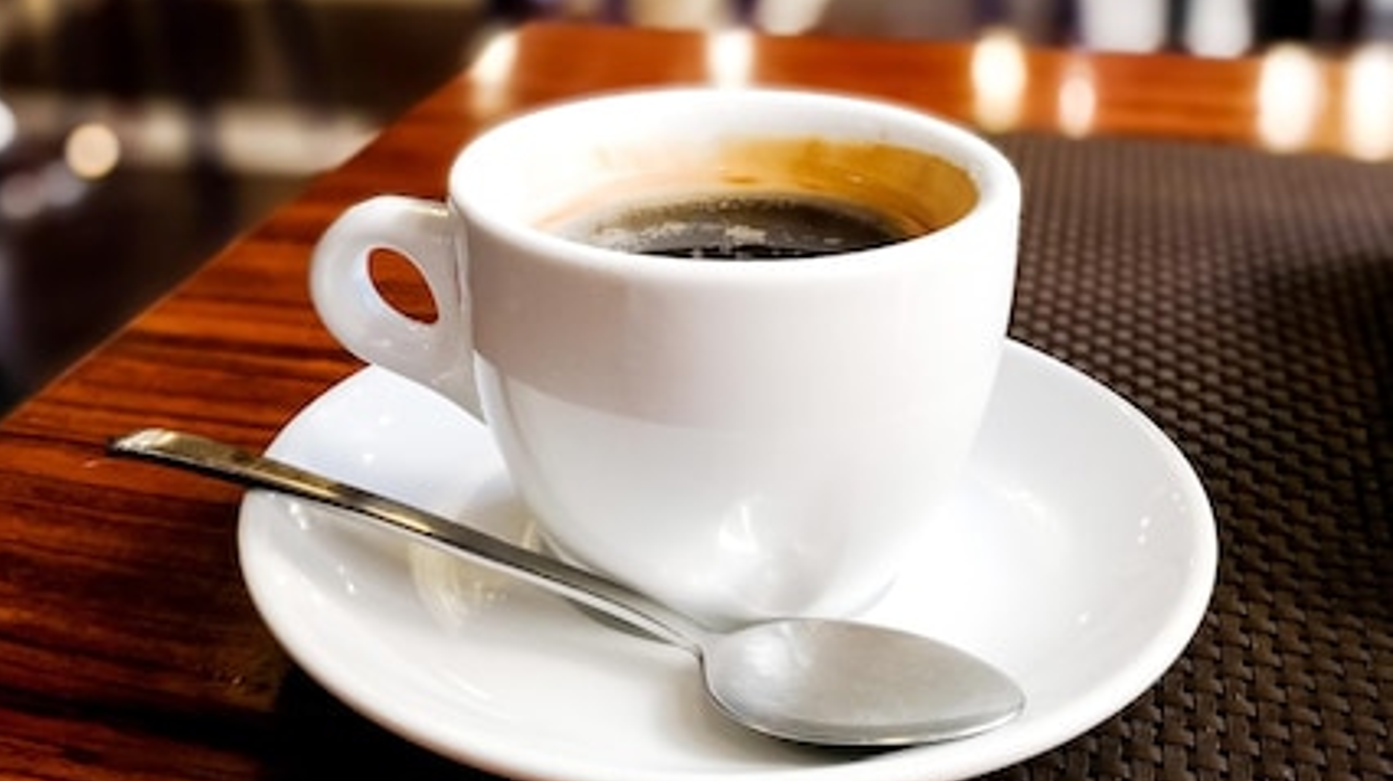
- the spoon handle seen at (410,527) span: 3.5 in
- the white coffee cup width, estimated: 3.0 in
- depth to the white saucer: 15.6 in
